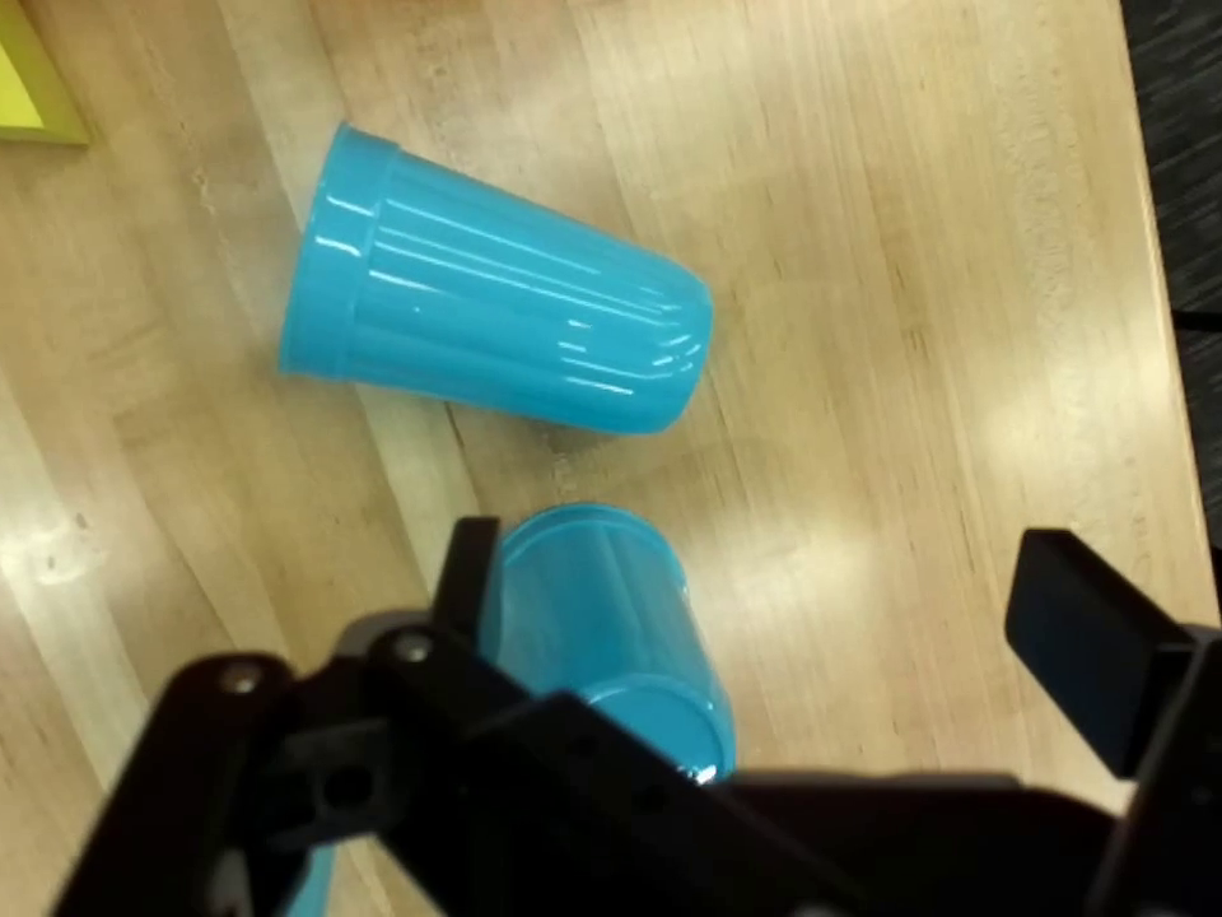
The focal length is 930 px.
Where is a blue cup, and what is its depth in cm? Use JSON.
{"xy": [469, 301], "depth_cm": 25.6}
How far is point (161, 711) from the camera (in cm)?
9.9
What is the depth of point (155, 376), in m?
0.316
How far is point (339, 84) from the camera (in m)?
0.311
